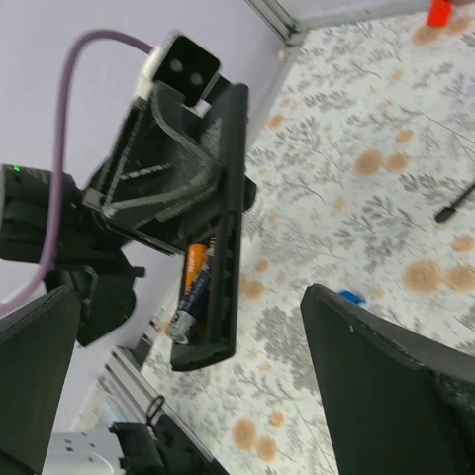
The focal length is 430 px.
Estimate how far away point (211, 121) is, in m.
0.24
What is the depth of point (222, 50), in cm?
80.6
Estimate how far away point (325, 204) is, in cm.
61.2
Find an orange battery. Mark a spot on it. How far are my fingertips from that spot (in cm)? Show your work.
Where the fingertips would meet: pixel (189, 295), depth ≈ 14.9 cm
Orange battery: pixel (195, 261), depth ≈ 19.0 cm
Forward = object depth - fingertip depth = 19.0 - 14.9 = 4.1 cm
Right of the fingertips ≈ 0.2 cm
Down from the fingertips ≈ -1.0 cm
Straight-line distance = √(forward² + right² + down²) = √(4.1² + 0.2² + (-1.0)²) = 4.2 cm
